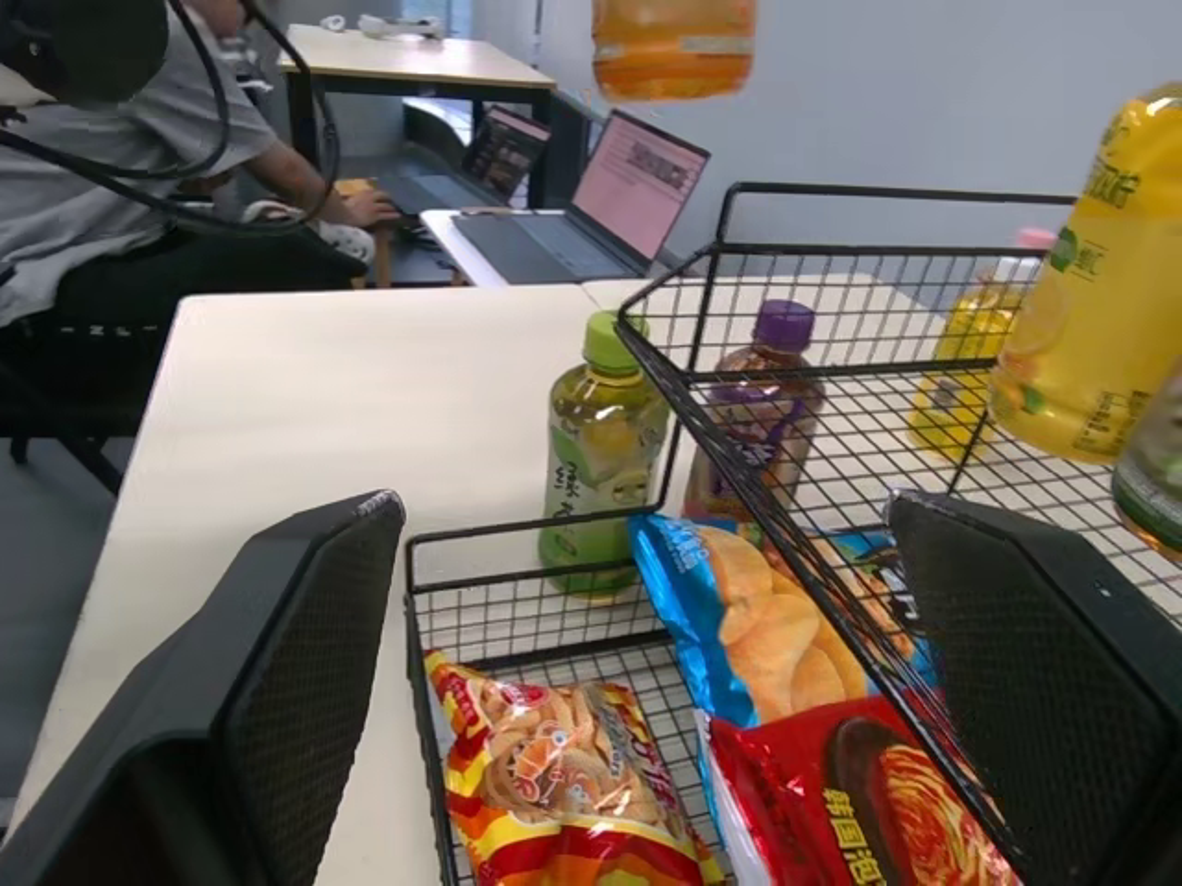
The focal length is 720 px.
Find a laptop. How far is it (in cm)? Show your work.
Location: (641, 174)
Edge pixels: (504, 278), (695, 148)
Size in the image = √((695 - 504)² + (278 - 148)²) = 231 px
Real size ≈ 37.3 cm
Depth = focal length × real size / size in the image = 720 × 37.3 / 231 = 116.3 cm
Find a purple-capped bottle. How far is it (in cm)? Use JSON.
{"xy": [769, 416], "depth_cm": 36.6}
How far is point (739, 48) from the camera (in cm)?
25.9
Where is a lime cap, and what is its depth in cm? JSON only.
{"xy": [604, 351], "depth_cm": 32.4}
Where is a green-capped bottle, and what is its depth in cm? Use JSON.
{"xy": [610, 416], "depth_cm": 33.3}
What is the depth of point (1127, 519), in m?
0.232
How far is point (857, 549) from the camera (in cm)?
30.7
